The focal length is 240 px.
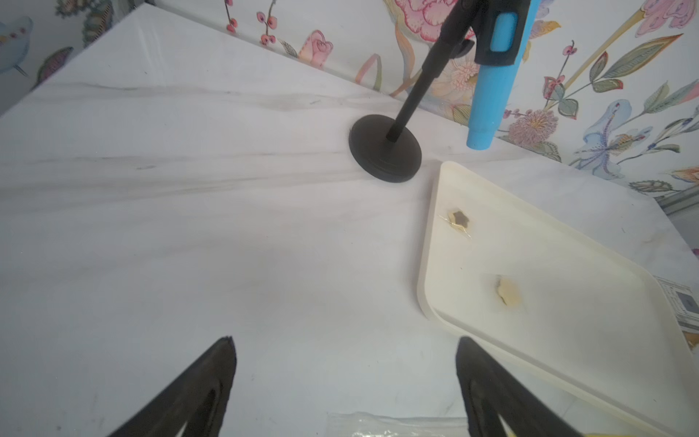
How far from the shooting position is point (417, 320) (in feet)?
0.810

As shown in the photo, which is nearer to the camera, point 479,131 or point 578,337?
point 479,131

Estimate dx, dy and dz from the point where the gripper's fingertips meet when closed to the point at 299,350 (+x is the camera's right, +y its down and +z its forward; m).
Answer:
(-0.039, 0.056, 0.107)

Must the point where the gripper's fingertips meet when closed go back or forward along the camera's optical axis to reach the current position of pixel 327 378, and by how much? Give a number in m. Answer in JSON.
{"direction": "forward", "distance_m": 0.104}

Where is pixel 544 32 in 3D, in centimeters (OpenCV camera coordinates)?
(30.2, -25.7, 37.1)

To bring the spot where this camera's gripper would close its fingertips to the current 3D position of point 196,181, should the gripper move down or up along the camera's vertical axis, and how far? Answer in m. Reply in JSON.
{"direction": "up", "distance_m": 0.080}

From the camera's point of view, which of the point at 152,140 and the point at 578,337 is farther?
the point at 578,337

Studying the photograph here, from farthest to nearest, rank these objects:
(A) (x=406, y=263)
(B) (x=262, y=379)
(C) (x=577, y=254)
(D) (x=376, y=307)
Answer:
(C) (x=577, y=254)
(A) (x=406, y=263)
(D) (x=376, y=307)
(B) (x=262, y=379)

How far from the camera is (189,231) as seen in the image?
0.721 ft

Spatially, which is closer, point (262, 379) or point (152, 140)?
point (262, 379)

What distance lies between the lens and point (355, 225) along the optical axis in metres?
0.279

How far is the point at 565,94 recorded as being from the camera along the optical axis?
43.9 centimetres

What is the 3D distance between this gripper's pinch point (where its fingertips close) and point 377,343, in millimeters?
146

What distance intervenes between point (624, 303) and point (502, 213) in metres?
0.202

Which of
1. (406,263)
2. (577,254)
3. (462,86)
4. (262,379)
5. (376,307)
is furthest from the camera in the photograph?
(462,86)

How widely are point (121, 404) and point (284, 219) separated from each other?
168 millimetres

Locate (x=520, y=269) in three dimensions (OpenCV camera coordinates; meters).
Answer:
(0.229, 0.069, 0.321)

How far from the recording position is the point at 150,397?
16.2cm

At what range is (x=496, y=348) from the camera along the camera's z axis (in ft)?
0.797

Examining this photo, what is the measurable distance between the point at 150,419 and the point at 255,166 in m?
0.242

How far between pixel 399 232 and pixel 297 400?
185 mm

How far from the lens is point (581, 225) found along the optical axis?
0.431 m

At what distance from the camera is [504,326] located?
0.891 feet

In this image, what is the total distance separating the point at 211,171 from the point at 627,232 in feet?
2.361

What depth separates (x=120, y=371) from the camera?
163 mm

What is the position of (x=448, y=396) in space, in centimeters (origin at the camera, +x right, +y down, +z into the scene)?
(9.3, 15.6, 22.2)

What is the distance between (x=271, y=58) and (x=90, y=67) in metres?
0.213
